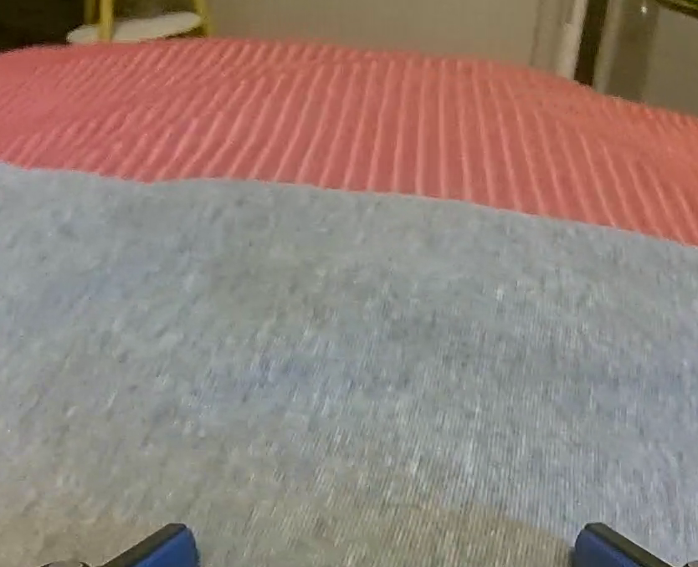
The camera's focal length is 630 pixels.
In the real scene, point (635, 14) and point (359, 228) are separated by one hundred forty-one centimetres, point to point.
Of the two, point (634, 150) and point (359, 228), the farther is point (634, 150).
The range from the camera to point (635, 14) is one hundred thirty-one centimetres.
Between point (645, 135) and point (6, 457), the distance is forty-four centimetres.
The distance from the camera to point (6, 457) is sixteen centimetres.
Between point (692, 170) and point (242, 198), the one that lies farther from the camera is point (692, 170).
